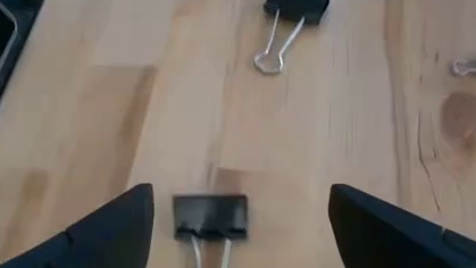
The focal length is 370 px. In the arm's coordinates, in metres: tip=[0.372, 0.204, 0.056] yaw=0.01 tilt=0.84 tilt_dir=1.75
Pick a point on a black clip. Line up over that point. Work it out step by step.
Black clip: pixel (210, 218)
Where the gripper would land: (261, 238)
Error right in the picture ≈ -0.021 m
Error up in the picture ≈ 0.009 m
Picture right, in the arm's axes = (cos(yaw), sin(yaw)) = (cos(0.01), sin(0.01)) = (1.000, 0.010)
Picture up, in the arm's axes = (-sin(yaw), cos(yaw)) = (-0.010, 1.000)
Move = error right × picture right + error up × picture up = -0.021 × (1.000, 0.010) + 0.009 × (-0.010, 1.000) = (-0.021, 0.009) m
Goal = tip + move = (0.372, 0.204) + (-0.021, 0.009) = (0.351, 0.213) m
Distance to move = √((-0.021)² + 0.009²) = 0.023 m
Lined up before moving (within 0.02 m)? 0.023 ≥ 0.02, so no
